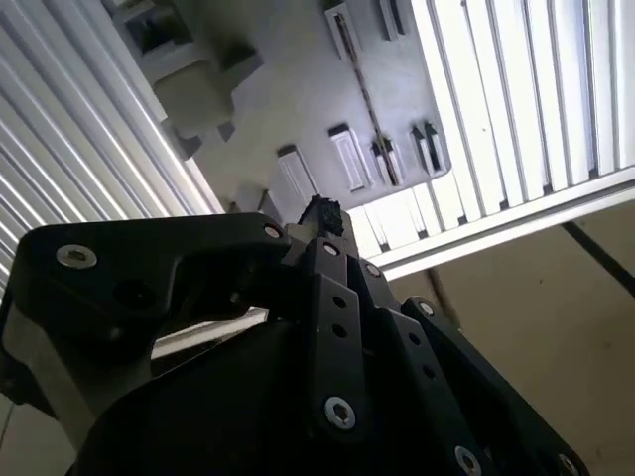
Operator: What is the distance between the camera and the spot at 506,292?
A: 1.32 m
B: 2.29 m
Robot: A
Operator: Okay, how far behind the spot at 471,450 does the spot at 534,336 sit?
A: 1.36 m
B: 0.67 m
C: 0.96 m
Robot: A
Operator: From the spot at 563,386, how far is the spot at 534,336?
A: 0.70 m
B: 1.49 m
C: 0.33 m
Robot: C
Operator: Identify the one closer to the camera: the spot at 141,375 or the spot at 533,325.
A: the spot at 141,375
B: the spot at 533,325
Robot: A
Operator: Report the point-to-point distance between the spot at 506,292 and the spot at 258,126.
A: 0.72 m
B: 0.42 m
C: 1.24 m
Robot: C
Operator: How far away from the viewer does the spot at 258,126 sit?
A: 0.32 m
B: 0.18 m
C: 0.10 m
Robot: A
Operator: For this image, determine the depth of the spot at 563,386.
A: 0.97 m
B: 1.56 m
Robot: B
Operator: Estimate how far the spot at 533,325 lies from the spot at 141,375 in the physical scene.
A: 4.10 m
B: 1.58 m
C: 0.98 m
D: 2.55 m
Robot: B
